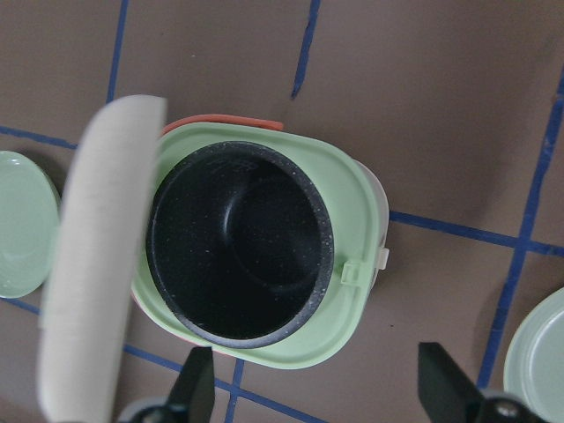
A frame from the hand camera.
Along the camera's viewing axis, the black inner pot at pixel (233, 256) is 391 mm out.
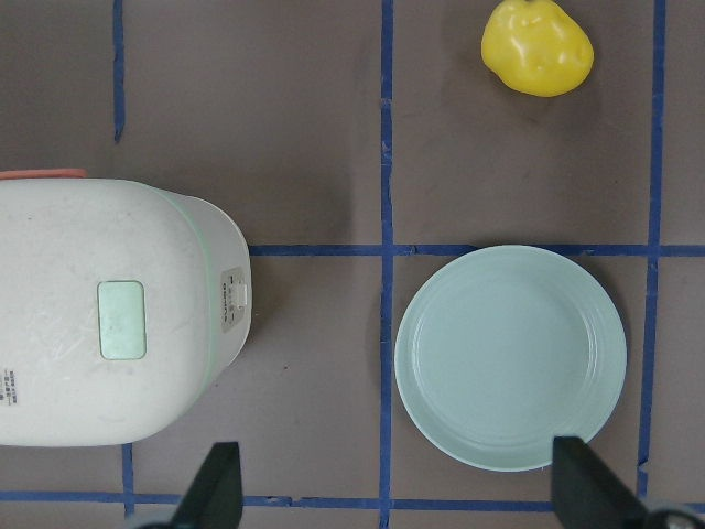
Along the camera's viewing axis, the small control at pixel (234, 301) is 379 mm out.
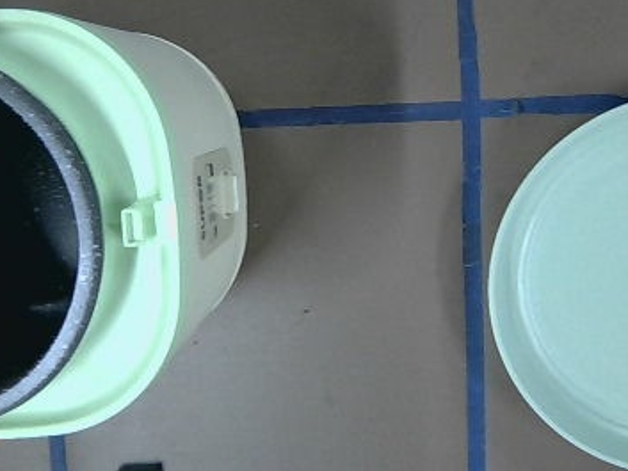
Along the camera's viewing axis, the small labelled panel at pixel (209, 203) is 349 mm out.
